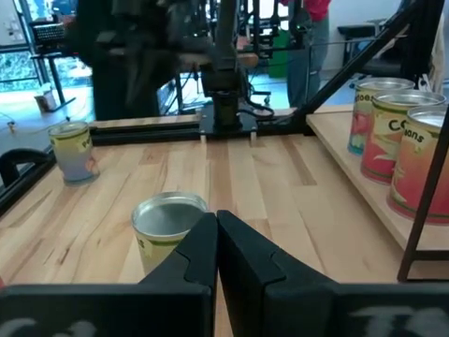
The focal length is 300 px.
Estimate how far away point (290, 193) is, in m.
0.448
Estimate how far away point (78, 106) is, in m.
4.009
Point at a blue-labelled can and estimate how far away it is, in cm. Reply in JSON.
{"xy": [69, 134], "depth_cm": 49.8}
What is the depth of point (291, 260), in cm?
6.9
